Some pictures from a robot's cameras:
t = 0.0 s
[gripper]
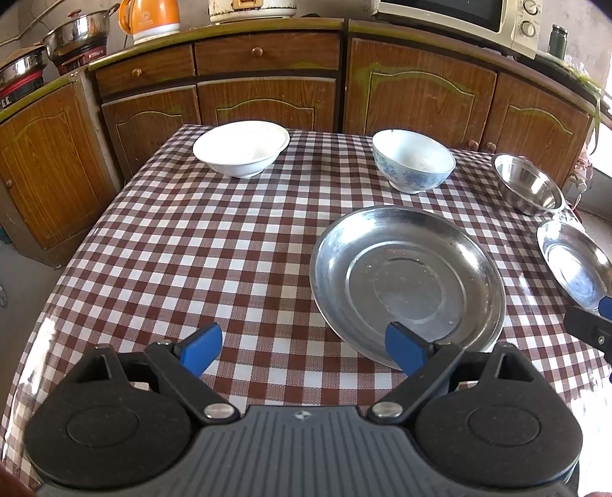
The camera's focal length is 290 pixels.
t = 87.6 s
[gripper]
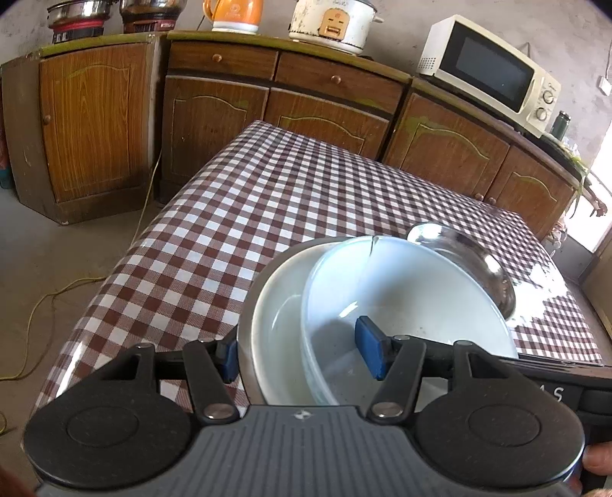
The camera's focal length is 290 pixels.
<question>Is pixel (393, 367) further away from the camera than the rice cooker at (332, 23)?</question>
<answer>No</answer>
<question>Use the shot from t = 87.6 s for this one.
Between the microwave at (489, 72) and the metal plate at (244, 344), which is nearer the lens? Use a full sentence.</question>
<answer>Comparing the metal plate at (244, 344) and the microwave at (489, 72), the smaller distance from the camera belongs to the metal plate.</answer>
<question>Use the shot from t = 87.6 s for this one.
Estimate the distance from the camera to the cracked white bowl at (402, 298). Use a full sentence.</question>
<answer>The estimated depth of the cracked white bowl at (402, 298) from the camera is 6.5 inches.</answer>
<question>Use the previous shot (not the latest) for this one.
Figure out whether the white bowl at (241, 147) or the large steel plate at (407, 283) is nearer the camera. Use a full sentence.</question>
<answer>Of the large steel plate at (407, 283) and the white bowl at (241, 147), nearest the camera position is the large steel plate.</answer>
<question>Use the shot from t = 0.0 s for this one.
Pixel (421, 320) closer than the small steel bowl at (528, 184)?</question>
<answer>Yes</answer>
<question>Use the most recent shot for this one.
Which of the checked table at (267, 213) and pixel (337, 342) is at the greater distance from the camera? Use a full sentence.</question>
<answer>From the camera's viewpoint, the farther of the checked table at (267, 213) and pixel (337, 342) is the checked table at (267, 213).</answer>
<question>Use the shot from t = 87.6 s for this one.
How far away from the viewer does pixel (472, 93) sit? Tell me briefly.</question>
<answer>The depth at pixel (472, 93) is 26.4 inches.</answer>
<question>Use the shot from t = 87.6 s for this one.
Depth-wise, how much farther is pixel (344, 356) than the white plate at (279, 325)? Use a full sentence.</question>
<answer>Relative to the white plate at (279, 325), pixel (344, 356) is further back by 1.3 inches.</answer>
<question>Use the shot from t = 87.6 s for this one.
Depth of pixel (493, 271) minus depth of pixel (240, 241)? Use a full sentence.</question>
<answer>The additional distance from the camera to pixel (493, 271), beyond pixel (240, 241), is 2.7 inches.</answer>
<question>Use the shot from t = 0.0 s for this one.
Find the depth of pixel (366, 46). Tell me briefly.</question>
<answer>The camera sees pixel (366, 46) at a depth of 19.6 inches.</answer>
